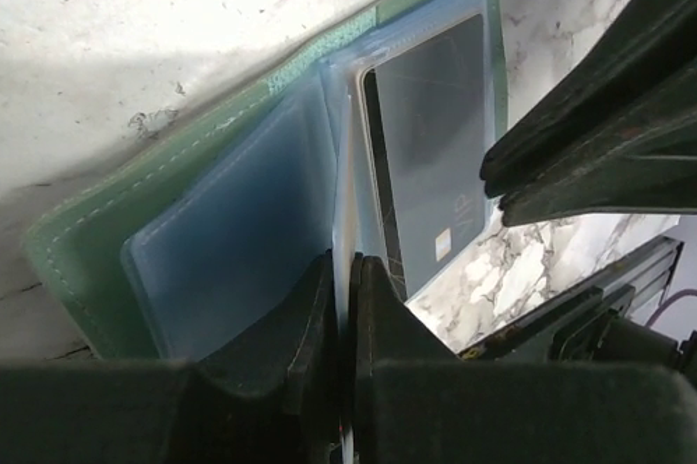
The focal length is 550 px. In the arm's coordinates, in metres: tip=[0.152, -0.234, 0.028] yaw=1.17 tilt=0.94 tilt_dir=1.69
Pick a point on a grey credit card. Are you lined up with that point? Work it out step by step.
Grey credit card: at (423, 97)
Going straight down, the gripper lands at: (304, 245)
Gap right in the picture ≈ 0.040 m
Gap up in the picture ≈ 0.038 m
Picture right, in the arm's axes = (cos(yaw), sin(yaw)) = (cos(1.17), sin(1.17)) = (0.390, 0.921)
Picture up, in the arm's axes = (-sin(yaw), cos(yaw)) = (-0.921, 0.390)
Move = gap right * picture right + gap up * picture up = 0.040 * (0.390, 0.921) + 0.038 * (-0.921, 0.390) = (-0.019, 0.052) m
Target = tip + move = (0.152, -0.234) + (-0.019, 0.052) = (0.133, -0.182) m
Length of the move = sqrt((-0.019)^2 + 0.052^2) = 0.055 m
Lined up (within 0.02 m)? 0.055 >= 0.02, so no
